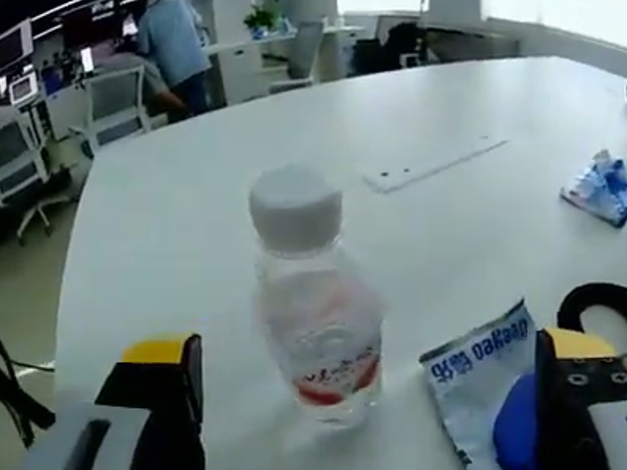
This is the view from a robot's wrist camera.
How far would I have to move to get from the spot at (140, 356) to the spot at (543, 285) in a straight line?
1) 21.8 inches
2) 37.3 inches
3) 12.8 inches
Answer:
3)
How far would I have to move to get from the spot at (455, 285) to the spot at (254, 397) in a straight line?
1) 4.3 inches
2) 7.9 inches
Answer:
2)
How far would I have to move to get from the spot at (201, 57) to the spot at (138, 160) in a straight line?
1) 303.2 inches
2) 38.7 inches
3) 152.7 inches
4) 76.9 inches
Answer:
4)
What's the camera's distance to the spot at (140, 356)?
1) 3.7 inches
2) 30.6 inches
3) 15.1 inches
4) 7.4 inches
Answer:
1)
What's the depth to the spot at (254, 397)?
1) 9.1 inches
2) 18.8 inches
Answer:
1)
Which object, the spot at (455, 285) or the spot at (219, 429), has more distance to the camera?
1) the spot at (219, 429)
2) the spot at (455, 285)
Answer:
2)
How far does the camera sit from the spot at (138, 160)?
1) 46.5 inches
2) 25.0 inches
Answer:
2)
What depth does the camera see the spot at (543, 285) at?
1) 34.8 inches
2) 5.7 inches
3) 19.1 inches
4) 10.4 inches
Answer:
4)
